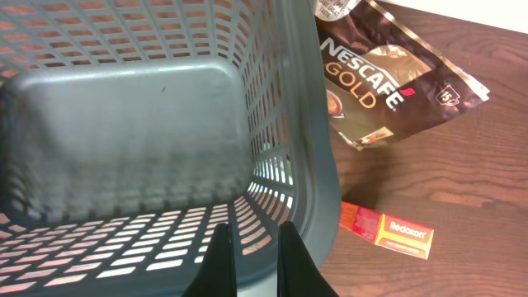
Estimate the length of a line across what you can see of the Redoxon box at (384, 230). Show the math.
Actual size ≈ 3.7 cm
Opposite edges: (380, 245), (389, 215)
Size in pixels = √((389 - 380)² + (245 - 215)²) = 31 px
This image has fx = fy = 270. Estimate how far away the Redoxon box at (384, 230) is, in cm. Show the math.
Depth = focal length · actual size / size in pixels = 270 · 3.7 / 31 = 32.2 cm
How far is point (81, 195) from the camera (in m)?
0.40
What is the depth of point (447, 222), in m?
0.47
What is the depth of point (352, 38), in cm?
30.2
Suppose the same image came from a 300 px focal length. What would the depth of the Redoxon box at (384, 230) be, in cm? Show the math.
Depth = focal length · actual size / size in pixels = 300 · 3.7 / 31 = 35.8 cm
